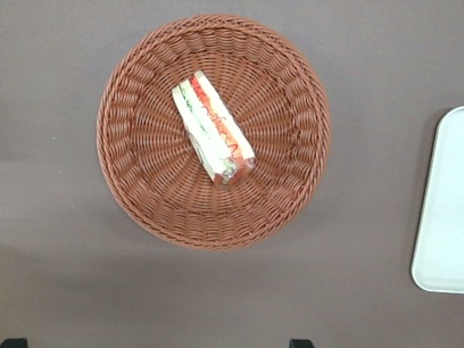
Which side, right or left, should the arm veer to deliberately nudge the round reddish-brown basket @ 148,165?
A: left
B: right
A: left
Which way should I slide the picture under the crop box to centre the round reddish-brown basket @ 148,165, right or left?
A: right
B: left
A: right
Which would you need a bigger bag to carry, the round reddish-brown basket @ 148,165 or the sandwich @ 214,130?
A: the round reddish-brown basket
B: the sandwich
A: the round reddish-brown basket
